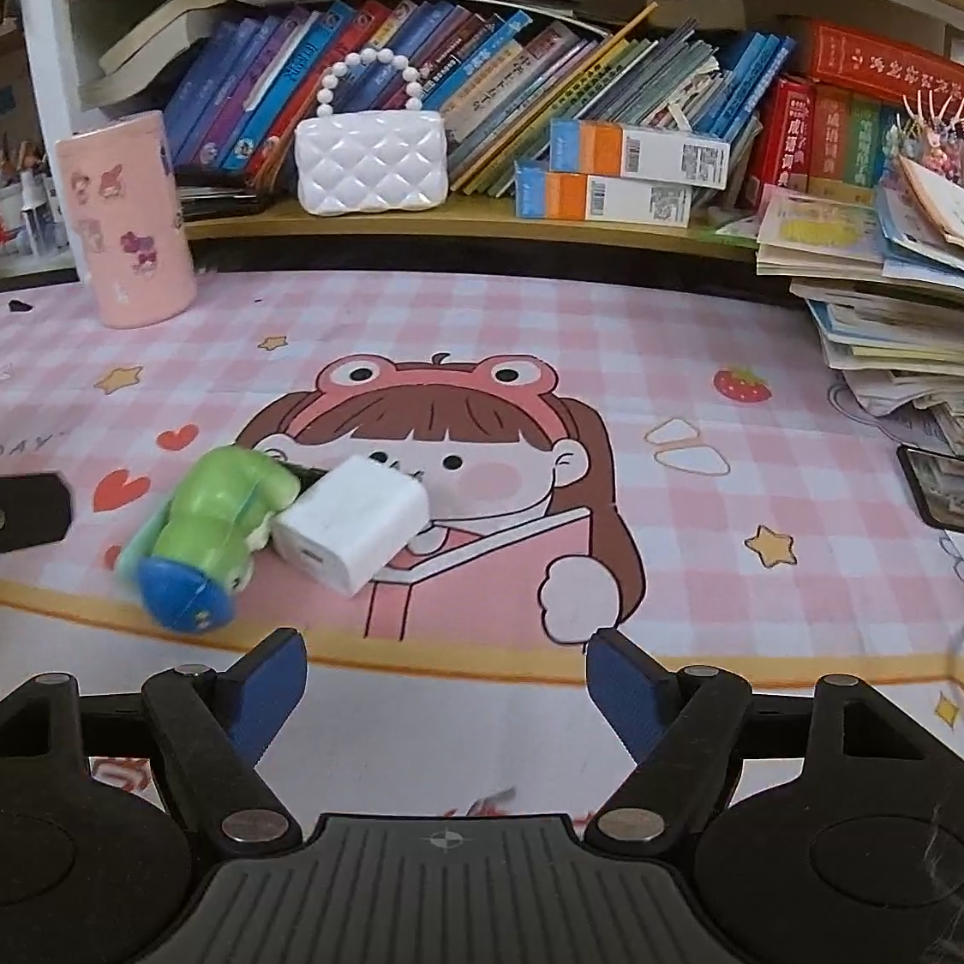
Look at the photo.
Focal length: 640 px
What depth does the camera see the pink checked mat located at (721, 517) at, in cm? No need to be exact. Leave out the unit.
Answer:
27
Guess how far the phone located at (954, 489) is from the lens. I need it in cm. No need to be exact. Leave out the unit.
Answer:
28
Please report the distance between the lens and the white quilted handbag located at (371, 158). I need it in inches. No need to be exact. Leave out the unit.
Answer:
18
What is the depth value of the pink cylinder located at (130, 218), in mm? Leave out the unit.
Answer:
393
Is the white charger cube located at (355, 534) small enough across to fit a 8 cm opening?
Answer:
Yes
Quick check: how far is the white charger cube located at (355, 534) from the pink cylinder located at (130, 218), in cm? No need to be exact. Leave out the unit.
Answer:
33
